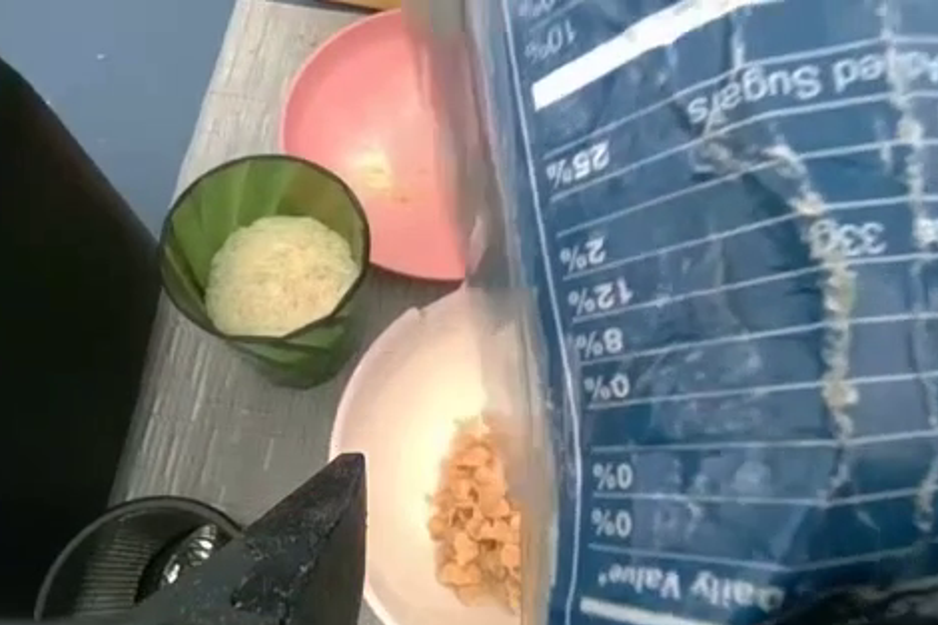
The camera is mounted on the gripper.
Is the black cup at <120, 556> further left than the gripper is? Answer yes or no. yes
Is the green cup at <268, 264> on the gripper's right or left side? left
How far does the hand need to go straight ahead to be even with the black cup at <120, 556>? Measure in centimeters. ~12.4 cm
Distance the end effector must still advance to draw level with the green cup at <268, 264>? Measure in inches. ~8.1 in
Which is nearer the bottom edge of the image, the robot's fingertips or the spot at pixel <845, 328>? the robot's fingertips
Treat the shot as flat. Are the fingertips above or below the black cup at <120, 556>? above
